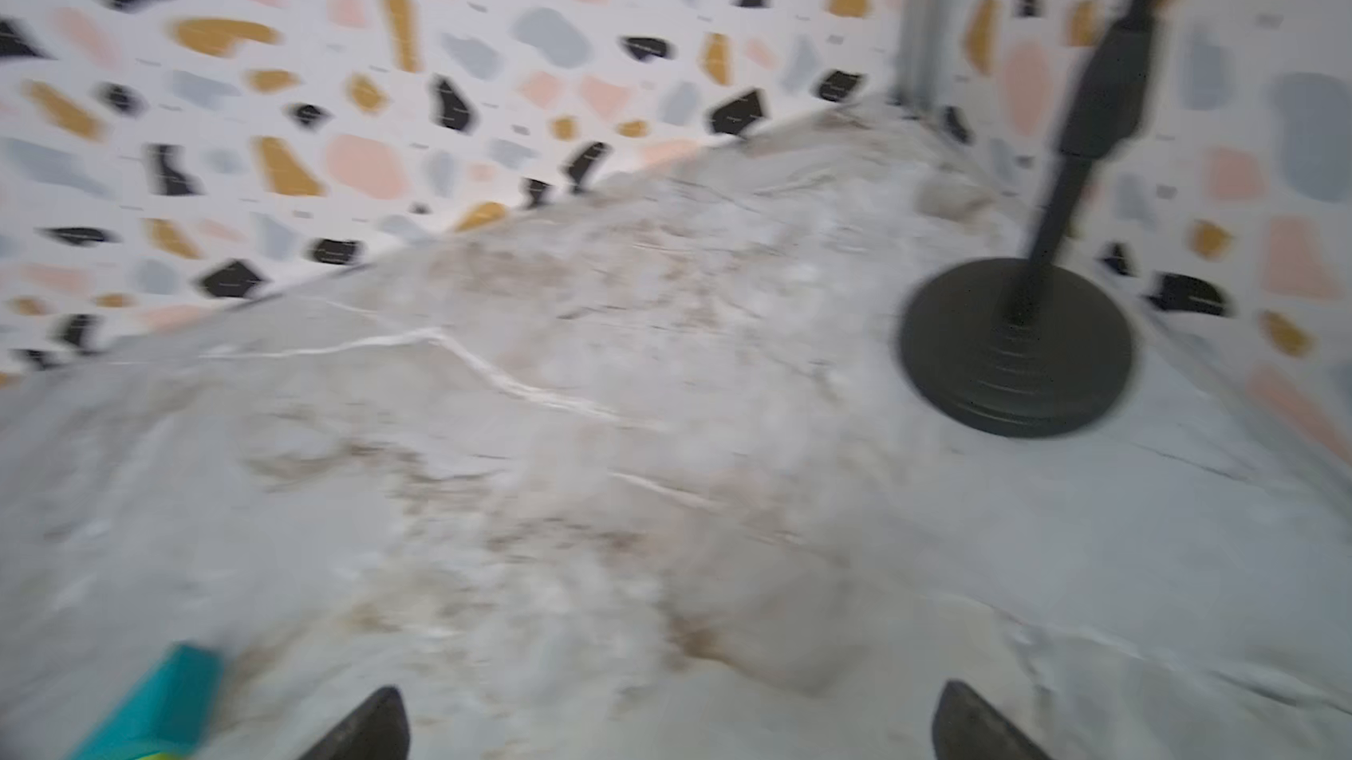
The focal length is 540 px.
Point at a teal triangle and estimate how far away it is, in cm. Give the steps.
Position in the image: (159, 719)
Opposite edges: (125, 698), (186, 754)
Size in pixels = √((186 − 125)² + (754 − 698)²) = 83 px
Real size ≈ 3.6 cm
Depth = focal length × real size ÷ size in pixels = 540 × 3.6 ÷ 83 = 23.4 cm
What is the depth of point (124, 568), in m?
0.329
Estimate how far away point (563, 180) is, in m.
0.511
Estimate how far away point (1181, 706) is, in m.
0.195
